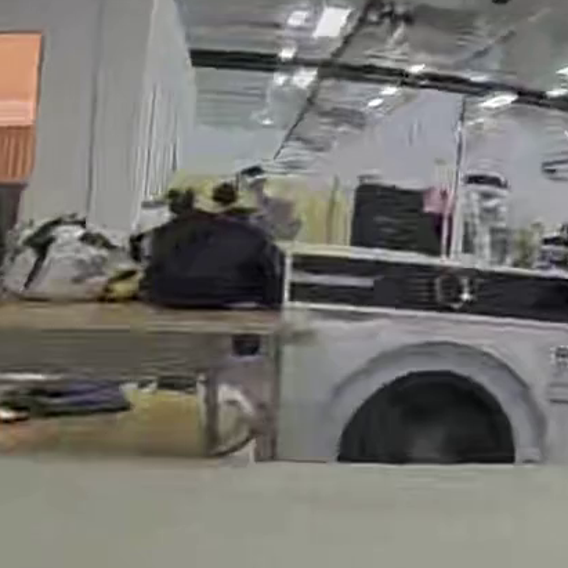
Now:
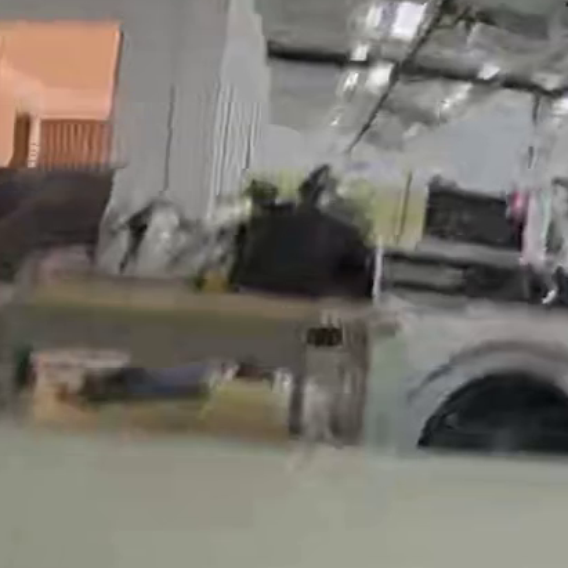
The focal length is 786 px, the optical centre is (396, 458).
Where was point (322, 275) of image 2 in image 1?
[232, 285]
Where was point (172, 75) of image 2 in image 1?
[95, 83]
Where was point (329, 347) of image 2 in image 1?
[249, 355]
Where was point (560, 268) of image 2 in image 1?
[476, 267]
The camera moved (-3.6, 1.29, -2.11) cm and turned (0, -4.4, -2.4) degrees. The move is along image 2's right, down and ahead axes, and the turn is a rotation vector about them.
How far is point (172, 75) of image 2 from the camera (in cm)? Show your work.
In image 1: (95, 83)
Lens distortion: too large to triangulate
Depth by eye ≈ 550.4 cm
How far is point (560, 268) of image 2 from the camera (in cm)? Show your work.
In image 1: (476, 267)
Lens distortion: too large to triangulate
Depth by eye ≈ 140.0 cm
